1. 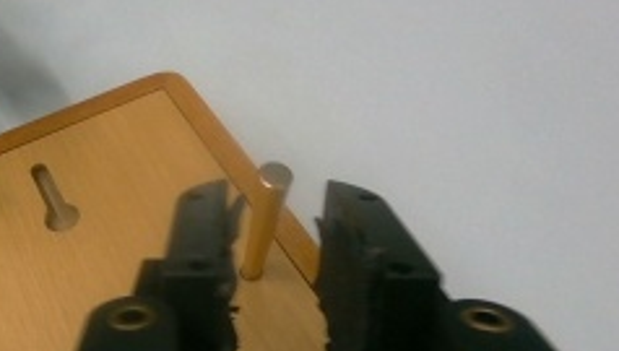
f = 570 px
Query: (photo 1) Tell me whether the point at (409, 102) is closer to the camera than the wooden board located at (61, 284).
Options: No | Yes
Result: No
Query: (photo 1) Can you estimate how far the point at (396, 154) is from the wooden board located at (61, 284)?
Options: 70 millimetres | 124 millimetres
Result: 124 millimetres
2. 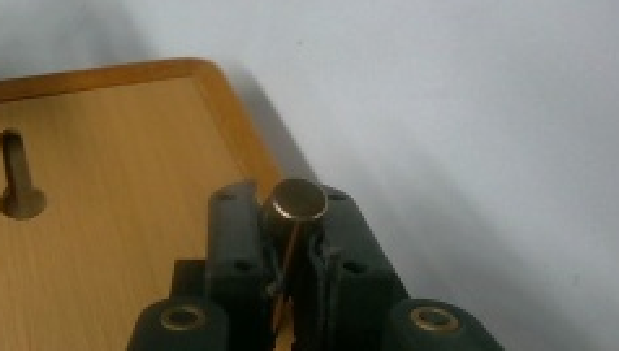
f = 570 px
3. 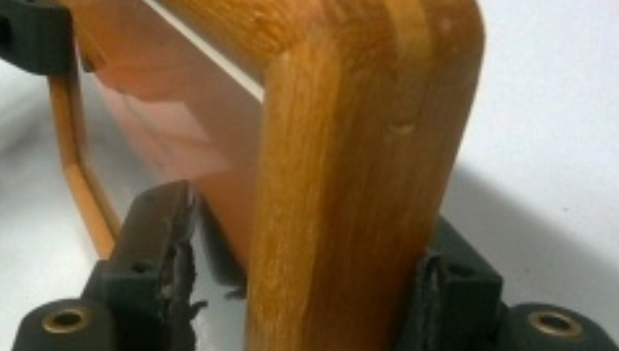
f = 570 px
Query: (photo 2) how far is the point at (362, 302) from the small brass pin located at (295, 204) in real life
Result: 18 millimetres
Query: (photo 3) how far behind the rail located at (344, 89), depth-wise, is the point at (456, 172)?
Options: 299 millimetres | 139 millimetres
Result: 139 millimetres
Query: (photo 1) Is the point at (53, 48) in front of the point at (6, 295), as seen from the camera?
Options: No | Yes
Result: No
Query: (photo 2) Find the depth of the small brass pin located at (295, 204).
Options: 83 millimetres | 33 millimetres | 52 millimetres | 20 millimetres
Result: 83 millimetres
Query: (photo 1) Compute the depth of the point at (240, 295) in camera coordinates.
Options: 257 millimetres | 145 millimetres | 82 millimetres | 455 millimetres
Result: 145 millimetres
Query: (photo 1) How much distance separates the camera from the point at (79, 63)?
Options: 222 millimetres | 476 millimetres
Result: 222 millimetres
